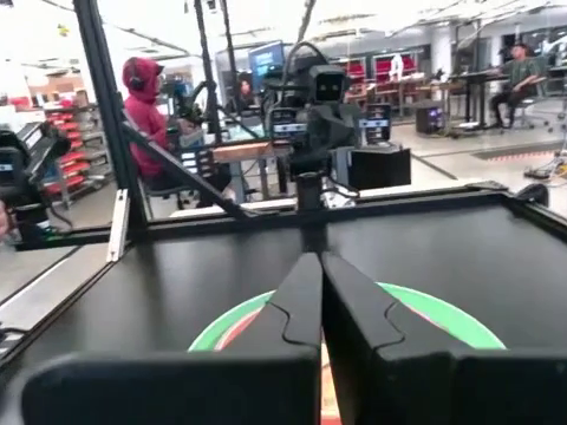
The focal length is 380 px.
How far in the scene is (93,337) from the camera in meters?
0.440

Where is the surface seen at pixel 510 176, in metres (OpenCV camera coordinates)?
(2.049, -0.324, 3.466)

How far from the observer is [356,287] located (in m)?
0.081

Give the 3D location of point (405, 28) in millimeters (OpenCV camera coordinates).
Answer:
(1493, -2243, 4693)

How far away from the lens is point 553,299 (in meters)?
0.408

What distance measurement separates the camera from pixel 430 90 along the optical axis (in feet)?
16.114

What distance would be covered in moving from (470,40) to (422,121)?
42.66 inches

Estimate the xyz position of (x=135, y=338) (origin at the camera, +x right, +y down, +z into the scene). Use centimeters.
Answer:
(-16.6, 14.1, 42.6)

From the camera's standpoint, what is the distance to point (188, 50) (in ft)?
13.908

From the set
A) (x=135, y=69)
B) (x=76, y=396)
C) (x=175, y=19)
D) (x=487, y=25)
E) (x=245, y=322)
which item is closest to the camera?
(x=76, y=396)

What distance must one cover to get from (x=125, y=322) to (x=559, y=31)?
5.712 metres

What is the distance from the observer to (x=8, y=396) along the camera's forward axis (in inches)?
14.05

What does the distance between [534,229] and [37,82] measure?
199.06 inches

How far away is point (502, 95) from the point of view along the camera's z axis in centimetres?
480.1

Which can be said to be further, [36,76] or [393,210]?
[36,76]

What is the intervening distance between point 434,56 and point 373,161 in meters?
3.170

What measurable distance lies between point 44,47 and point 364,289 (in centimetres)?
529.9

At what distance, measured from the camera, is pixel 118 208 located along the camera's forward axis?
2.401 feet

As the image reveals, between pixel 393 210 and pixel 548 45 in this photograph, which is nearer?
pixel 393 210

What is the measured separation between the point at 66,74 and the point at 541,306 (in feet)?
17.072

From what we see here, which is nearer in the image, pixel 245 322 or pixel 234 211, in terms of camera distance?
pixel 245 322

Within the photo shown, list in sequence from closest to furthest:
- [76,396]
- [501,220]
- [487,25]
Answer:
[76,396]
[501,220]
[487,25]

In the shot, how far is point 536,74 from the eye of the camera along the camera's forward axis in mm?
4620
